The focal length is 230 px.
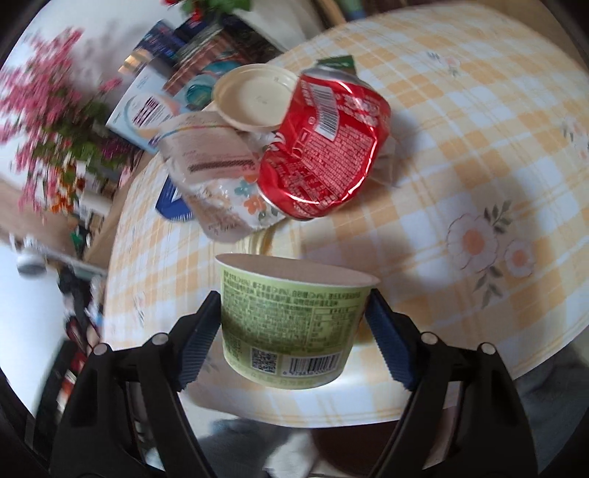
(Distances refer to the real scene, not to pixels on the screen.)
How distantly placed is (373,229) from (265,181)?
3.27 inches

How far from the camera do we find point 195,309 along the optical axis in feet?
0.729

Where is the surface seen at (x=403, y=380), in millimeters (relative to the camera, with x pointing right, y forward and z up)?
(40, 64, -53)

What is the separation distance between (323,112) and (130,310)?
1.395 ft

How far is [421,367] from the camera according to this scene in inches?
2.38

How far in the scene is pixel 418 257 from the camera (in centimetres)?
13.2

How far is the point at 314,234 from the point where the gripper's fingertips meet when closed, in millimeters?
65

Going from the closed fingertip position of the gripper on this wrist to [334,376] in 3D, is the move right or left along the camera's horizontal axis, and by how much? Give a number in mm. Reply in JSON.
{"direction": "right", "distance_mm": 18}

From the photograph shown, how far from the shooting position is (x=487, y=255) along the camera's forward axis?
10.6 centimetres

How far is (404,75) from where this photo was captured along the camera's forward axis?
0.190 m

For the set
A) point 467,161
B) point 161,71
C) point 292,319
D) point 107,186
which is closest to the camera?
point 292,319

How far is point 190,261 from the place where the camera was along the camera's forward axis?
0.254 meters

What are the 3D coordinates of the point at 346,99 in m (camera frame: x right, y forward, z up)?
(0.028, 0.106, 0.075)

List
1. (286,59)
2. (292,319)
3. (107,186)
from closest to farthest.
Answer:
(292,319) < (286,59) < (107,186)

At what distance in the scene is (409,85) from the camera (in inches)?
7.14

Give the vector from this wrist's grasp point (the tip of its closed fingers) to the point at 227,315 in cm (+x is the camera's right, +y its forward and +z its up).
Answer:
(-3.1, -3.6, 0.1)

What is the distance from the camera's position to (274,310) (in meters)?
0.081

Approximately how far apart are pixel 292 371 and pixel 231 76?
0.251 metres

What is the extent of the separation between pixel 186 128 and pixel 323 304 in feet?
0.614

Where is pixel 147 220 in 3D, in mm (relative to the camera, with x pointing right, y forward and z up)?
(-299, 390, 32)

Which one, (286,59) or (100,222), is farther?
(100,222)

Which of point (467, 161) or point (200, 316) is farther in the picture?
point (467, 161)

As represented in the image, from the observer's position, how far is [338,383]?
0.128 m

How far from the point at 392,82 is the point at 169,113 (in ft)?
2.087

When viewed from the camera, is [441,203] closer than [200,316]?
No

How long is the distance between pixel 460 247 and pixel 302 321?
11.4 cm

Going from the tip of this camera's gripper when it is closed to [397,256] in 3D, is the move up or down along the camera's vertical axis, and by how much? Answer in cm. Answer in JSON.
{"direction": "up", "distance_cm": 2.3}
